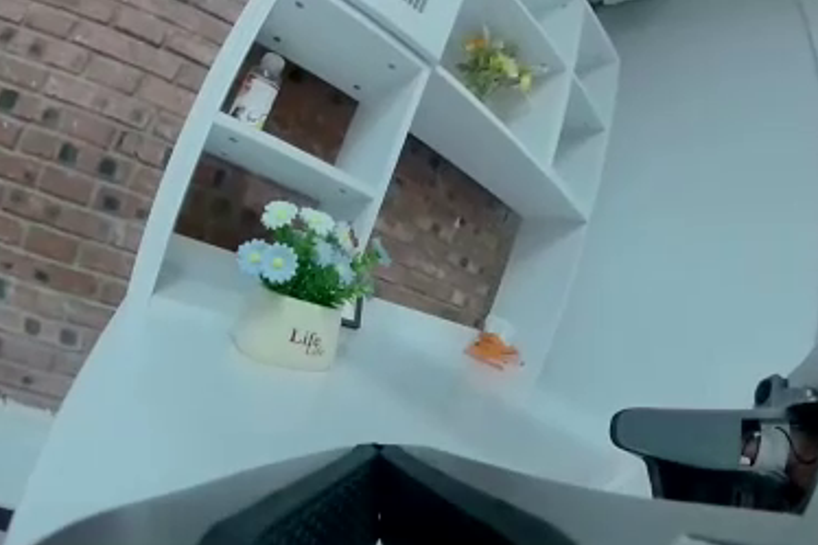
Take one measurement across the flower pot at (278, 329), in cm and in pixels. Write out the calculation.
Real size ~ 11.5 cm
Opposite edges: (239, 318), (335, 346)
Size in pixels = sqrt((335 - 239)**2 + (346 - 318)**2) = 100 px
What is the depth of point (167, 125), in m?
0.567
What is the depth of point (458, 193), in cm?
102.4
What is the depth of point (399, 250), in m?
0.946
